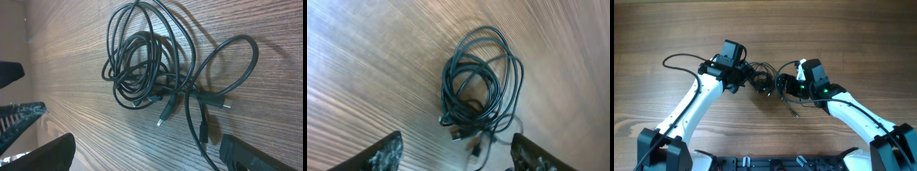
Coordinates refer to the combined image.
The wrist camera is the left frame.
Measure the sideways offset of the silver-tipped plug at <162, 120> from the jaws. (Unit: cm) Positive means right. 1.5
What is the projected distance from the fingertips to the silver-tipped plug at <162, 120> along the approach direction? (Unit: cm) 8.3
